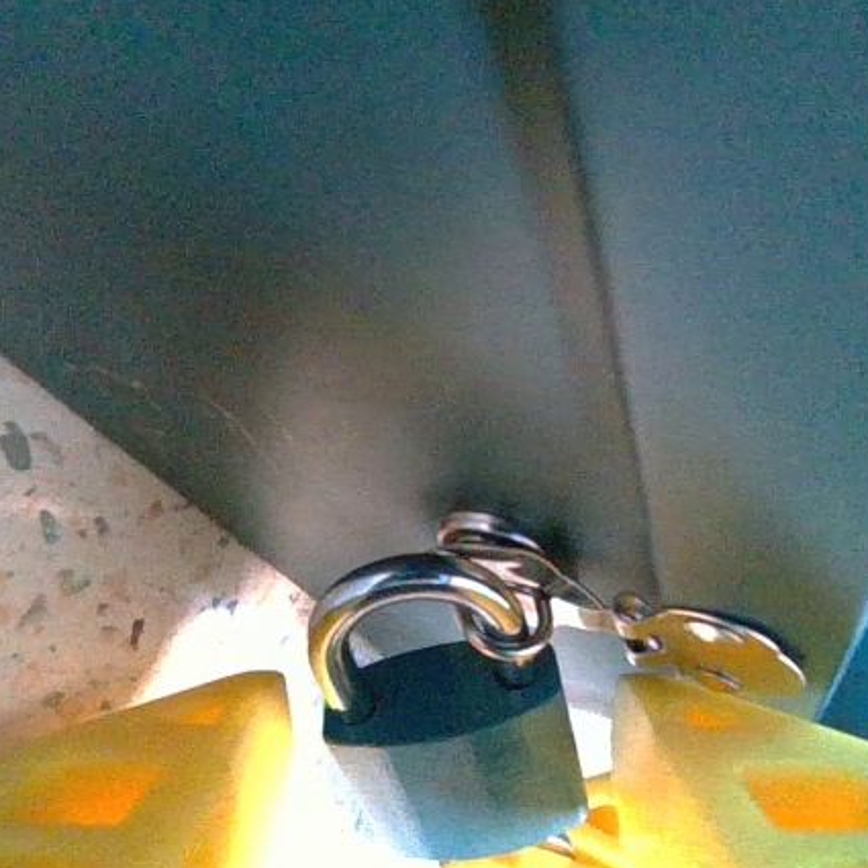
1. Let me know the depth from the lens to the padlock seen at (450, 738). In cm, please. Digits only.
8
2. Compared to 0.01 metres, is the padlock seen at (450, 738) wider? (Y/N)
Y.
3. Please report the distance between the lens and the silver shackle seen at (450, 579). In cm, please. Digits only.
7
